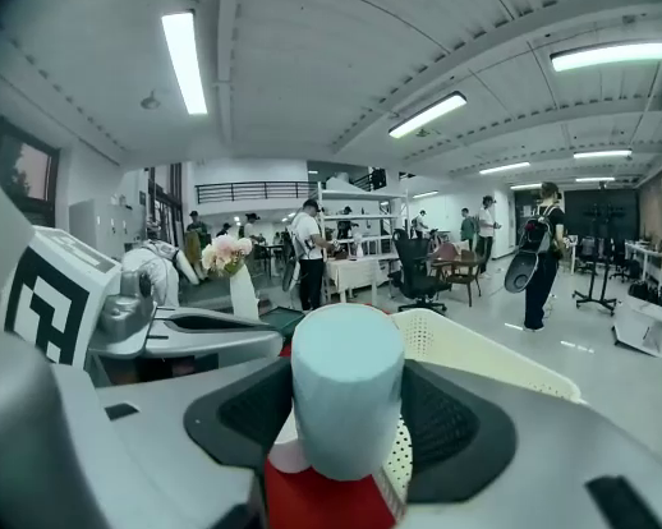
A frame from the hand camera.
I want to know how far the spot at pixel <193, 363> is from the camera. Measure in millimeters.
Roughly 99 millimeters from the viewpoint.
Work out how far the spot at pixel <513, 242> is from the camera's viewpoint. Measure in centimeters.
Maybe 423.0 centimeters.
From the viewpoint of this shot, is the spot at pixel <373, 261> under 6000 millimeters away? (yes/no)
Yes
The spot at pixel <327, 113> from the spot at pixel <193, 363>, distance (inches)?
I get 127.4 inches.
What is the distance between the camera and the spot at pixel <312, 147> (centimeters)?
About 341.7 centimeters.
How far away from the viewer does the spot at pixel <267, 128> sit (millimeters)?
Estimated at 2655 millimeters.
